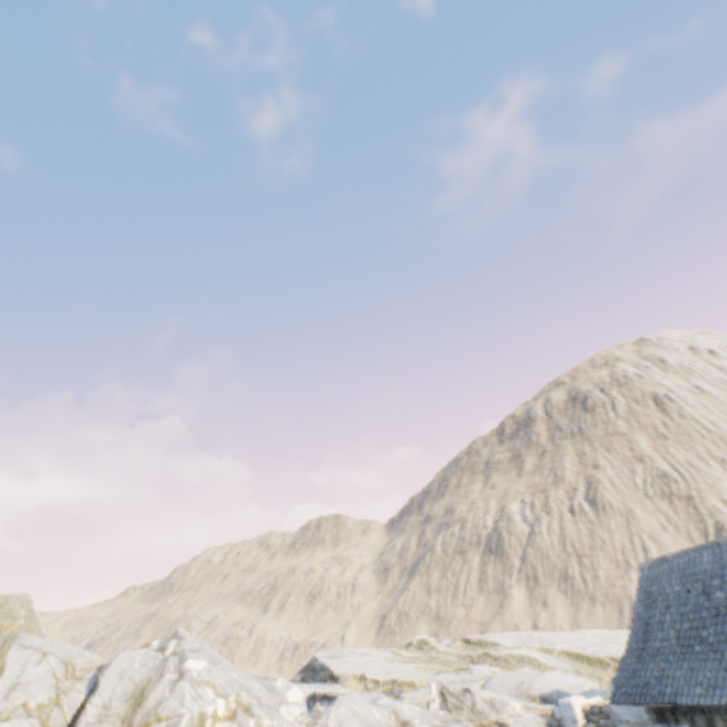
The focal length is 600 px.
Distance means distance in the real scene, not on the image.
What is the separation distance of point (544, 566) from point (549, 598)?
17.2 ft

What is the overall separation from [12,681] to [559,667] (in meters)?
23.9

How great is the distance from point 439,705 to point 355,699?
4.01 metres

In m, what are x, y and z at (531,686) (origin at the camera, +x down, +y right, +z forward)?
(12.93, 6.51, 24.62)

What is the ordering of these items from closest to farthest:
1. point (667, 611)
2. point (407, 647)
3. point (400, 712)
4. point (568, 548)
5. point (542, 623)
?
1. point (667, 611)
2. point (400, 712)
3. point (407, 647)
4. point (542, 623)
5. point (568, 548)

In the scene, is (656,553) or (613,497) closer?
(656,553)

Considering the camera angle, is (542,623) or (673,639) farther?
(542,623)

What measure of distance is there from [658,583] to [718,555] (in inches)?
77.1

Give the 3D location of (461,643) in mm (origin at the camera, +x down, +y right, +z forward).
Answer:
(15028, 5045, 32659)

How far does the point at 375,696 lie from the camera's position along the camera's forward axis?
20803mm

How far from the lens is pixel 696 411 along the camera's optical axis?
276ft

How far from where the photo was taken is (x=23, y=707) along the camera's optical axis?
690 inches

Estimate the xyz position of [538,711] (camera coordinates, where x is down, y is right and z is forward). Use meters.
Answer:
(11.72, 5.74, 20.78)

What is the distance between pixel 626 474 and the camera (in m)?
78.9

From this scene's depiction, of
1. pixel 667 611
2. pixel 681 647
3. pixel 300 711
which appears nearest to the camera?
pixel 681 647

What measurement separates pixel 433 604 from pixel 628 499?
88.5ft

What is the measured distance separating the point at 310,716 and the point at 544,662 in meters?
14.8

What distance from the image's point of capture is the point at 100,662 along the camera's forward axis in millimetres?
21033

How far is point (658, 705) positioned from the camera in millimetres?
14202

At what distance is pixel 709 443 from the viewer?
254ft

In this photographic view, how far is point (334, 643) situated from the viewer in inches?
3124

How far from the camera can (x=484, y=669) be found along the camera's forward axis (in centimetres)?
2917

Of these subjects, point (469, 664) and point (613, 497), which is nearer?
point (469, 664)
